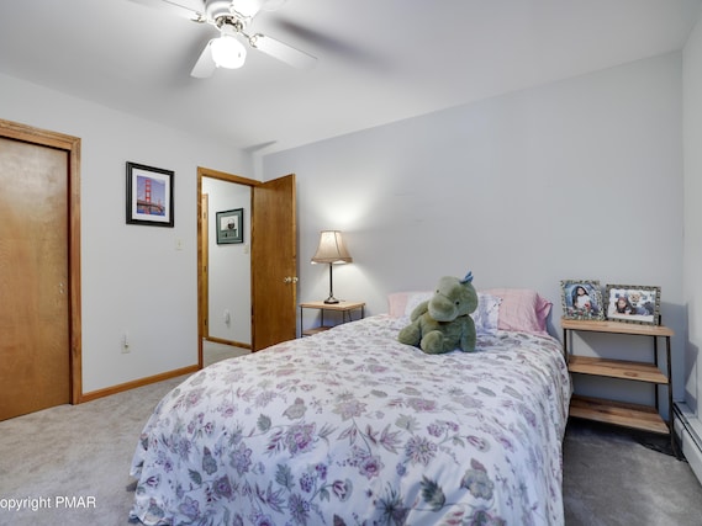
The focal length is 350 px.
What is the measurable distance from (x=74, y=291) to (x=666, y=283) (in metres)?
4.00

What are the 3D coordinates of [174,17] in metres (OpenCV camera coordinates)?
(-0.89, -1.24, 1.74)

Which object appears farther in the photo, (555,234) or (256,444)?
(555,234)

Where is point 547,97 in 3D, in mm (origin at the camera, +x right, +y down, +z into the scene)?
(1381, -1170, 2569)

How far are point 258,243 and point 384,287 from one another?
1581 millimetres

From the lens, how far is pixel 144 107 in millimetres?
2784

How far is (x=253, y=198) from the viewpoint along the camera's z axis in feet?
13.3

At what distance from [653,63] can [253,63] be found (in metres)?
2.47

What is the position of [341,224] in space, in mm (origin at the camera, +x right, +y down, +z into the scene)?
(-106, -385, 3548)

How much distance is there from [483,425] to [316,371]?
0.66 metres

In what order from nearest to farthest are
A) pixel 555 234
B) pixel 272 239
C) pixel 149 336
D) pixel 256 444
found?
pixel 256 444 < pixel 555 234 < pixel 149 336 < pixel 272 239

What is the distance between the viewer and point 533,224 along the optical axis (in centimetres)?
261

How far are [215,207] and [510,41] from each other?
13.1 ft

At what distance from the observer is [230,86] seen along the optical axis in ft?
8.11

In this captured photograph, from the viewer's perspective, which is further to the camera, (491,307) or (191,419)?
(491,307)

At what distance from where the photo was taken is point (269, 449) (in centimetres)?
108

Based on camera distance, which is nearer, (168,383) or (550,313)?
(550,313)

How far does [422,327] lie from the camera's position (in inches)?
76.8

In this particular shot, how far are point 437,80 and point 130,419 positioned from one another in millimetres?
3123

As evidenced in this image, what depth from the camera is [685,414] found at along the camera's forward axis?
203 centimetres

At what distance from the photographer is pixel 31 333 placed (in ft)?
7.92

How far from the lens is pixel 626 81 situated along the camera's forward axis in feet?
7.68

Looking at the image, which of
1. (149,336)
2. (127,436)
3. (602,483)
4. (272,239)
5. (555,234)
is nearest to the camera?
(602,483)
